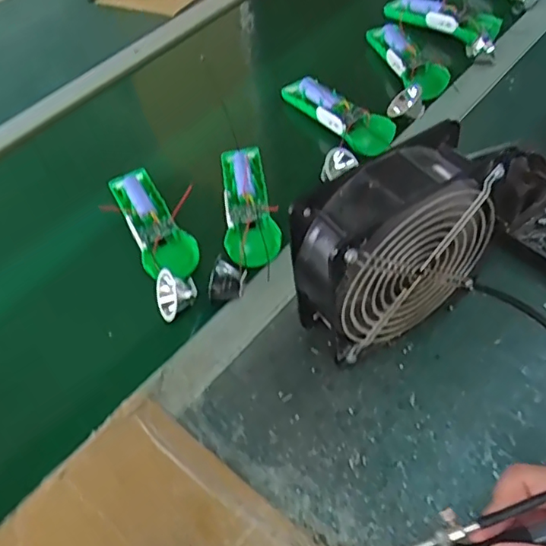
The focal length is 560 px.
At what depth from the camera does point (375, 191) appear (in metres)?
0.354

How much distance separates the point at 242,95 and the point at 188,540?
2.367ft

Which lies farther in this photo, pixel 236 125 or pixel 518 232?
pixel 236 125

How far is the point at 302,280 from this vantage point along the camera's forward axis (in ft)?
1.307

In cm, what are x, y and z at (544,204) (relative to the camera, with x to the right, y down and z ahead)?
(23.1, -5.9, 47.5)

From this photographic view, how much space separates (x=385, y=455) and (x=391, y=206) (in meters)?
0.177

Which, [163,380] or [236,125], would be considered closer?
[163,380]

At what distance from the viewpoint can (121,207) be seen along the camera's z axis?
54.3cm

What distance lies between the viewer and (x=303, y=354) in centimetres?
44.9

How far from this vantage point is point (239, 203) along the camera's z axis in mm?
526

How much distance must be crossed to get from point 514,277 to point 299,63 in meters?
0.441

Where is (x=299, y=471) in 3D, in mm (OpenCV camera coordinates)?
(19, 140, 392)

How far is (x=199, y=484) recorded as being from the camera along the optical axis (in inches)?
15.21

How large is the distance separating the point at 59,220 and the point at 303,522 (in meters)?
0.614

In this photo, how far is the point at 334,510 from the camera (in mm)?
373

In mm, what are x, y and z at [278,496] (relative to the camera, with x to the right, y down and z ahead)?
(4, 153, 382)

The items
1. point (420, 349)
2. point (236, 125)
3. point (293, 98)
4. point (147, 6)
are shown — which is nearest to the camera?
point (420, 349)

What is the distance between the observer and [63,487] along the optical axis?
39.3cm

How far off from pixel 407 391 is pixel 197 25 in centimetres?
54.5

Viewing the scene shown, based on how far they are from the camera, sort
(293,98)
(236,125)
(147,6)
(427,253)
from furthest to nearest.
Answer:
(236,125)
(147,6)
(293,98)
(427,253)

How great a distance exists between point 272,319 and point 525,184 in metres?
0.230

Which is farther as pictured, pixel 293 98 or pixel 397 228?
pixel 293 98

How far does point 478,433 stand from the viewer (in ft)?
1.290
